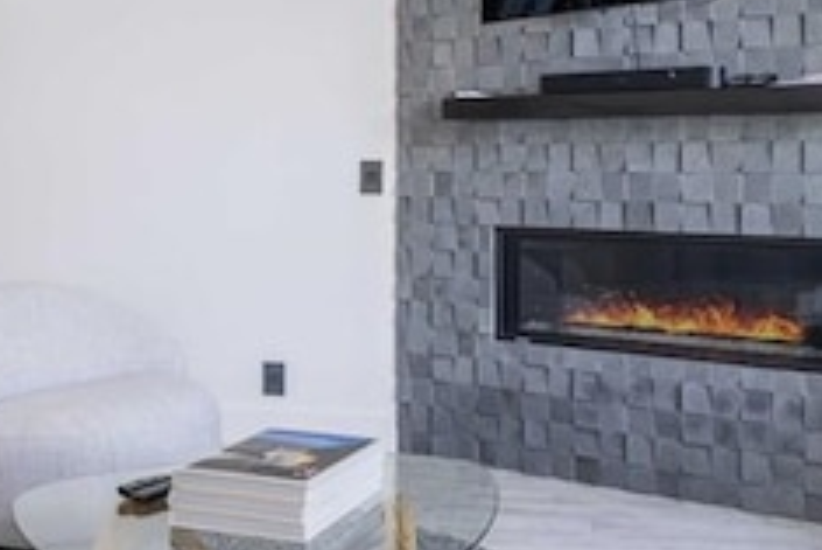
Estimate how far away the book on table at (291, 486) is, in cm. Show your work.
Opposite edges: (171, 475), (381, 494)
True size ~ 34.1 cm
Size in the image = sqrt((381 - 171)**2 + (494 - 475)**2) = 211 px
Focal length ~ 1090 px
Distance = focal length * true size / size in the image = 1090 * 34.1 / 211 = 176.2 cm
